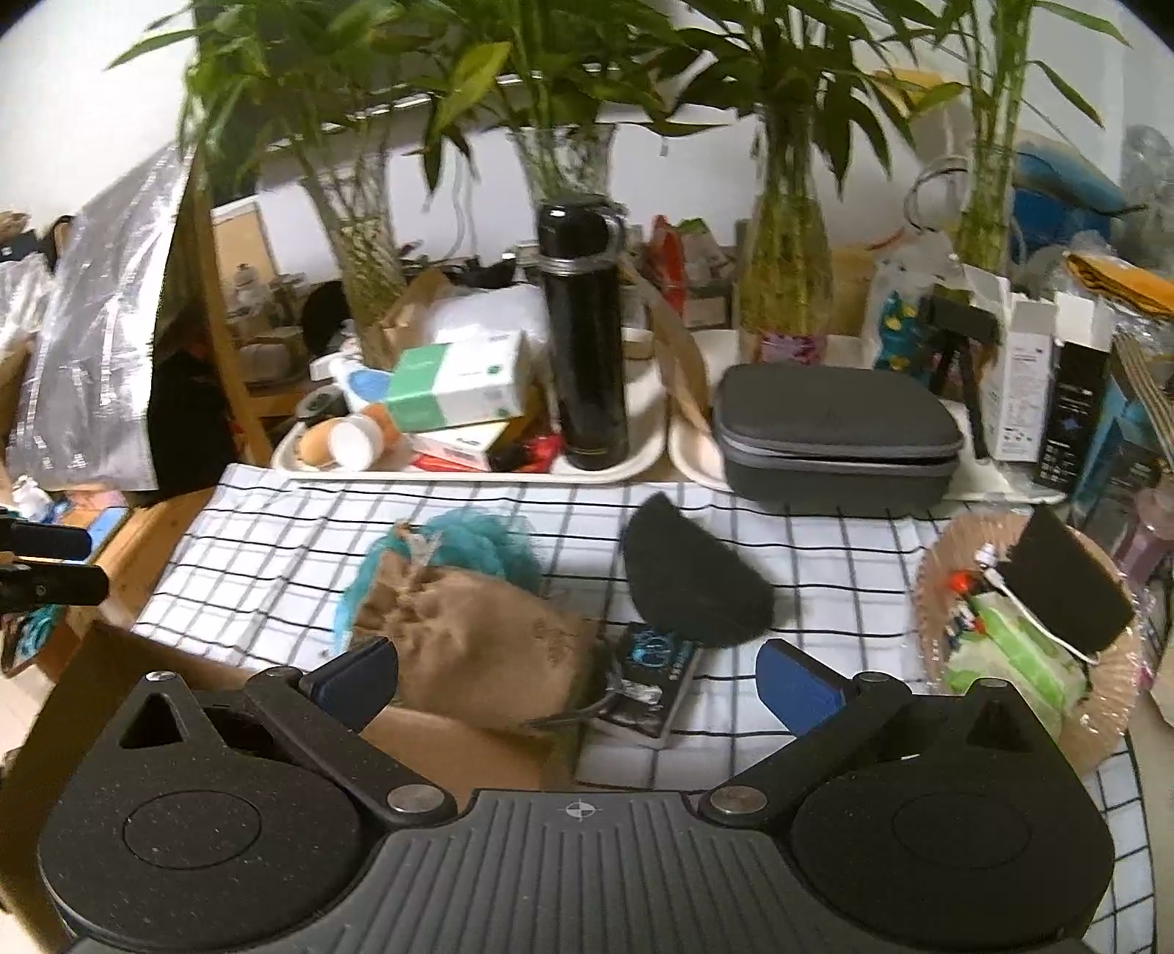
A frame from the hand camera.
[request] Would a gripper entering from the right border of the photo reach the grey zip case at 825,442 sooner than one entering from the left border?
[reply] yes
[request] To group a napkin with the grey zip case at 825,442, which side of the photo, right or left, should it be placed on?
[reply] right
